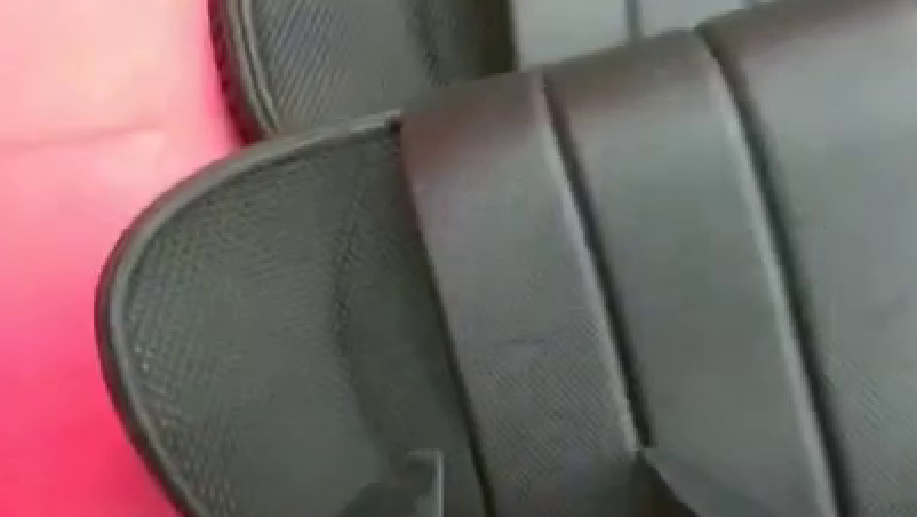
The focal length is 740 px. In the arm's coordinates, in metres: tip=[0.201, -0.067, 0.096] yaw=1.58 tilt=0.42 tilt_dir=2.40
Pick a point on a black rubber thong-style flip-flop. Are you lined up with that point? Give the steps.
Black rubber thong-style flip-flop: at (671, 245)
Going straight down, the gripper lands at: (531, 476)
Error right in the picture ≈ 0.017 m
Error up in the picture ≈ 0.034 m
Picture right, in the arm's axes = (cos(yaw), sin(yaw)) = (cos(1.58), sin(1.58)) = (-0.009, 1.000)
Picture up, in the arm's axes = (-sin(yaw), cos(yaw)) = (-1.000, -0.009)
Move = error right × picture right + error up × picture up = 0.017 × (-0.009, 1.000) + 0.034 × (-1.000, -0.009) = (-0.034, 0.017) m
New position = tip + move = (0.201, -0.067) + (-0.034, 0.017) = (0.167, -0.050) m
Distance to move = √((-0.034)² + 0.017²) = 0.038 m
Lined up (within 0.02 m)? 0.038 ≥ 0.02, so no
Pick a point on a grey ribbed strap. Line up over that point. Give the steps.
Grey ribbed strap: at (501, 229)
Going straight down, the gripper lands at: (531, 476)
Error right in the picture ≈ -0.005 m
Error up in the picture ≈ 0.036 m
Picture right, in the arm's axes = (cos(yaw), sin(yaw)) = (cos(1.58), sin(1.58)) = (-0.009, 1.000)
Picture up, in the arm's axes = (-sin(yaw), cos(yaw)) = (-1.000, -0.009)
Move = error right × picture right + error up × picture up = -0.005 × (-0.009, 1.000) + 0.036 × (-1.000, -0.009) = (-0.036, -0.005) m
New position = tip + move = (0.201, -0.067) + (-0.036, -0.005) = (0.165, -0.072) m
Distance to move = √((-0.036)² + (-0.005)²) = 0.036 m
Already lined up (within 0.02 m)? 0.036 ≥ 0.02, so no
